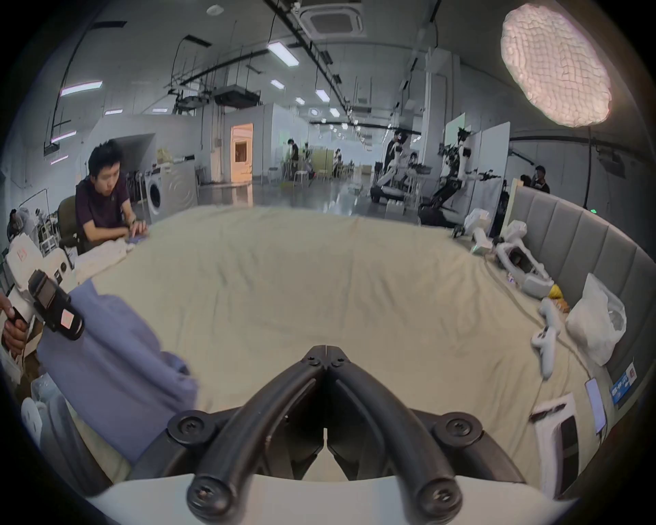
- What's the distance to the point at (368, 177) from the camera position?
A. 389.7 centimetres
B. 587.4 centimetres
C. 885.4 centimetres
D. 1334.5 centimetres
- B. 587.4 centimetres
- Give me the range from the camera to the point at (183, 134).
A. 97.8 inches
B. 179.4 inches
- B. 179.4 inches
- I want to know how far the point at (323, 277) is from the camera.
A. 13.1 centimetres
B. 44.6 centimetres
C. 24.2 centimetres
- B. 44.6 centimetres
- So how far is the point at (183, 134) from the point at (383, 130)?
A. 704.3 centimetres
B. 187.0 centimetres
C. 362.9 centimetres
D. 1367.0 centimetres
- A. 704.3 centimetres
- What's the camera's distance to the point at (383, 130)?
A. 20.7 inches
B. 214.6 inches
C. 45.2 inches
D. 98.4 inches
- B. 214.6 inches
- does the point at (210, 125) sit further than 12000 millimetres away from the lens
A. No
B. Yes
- A. No
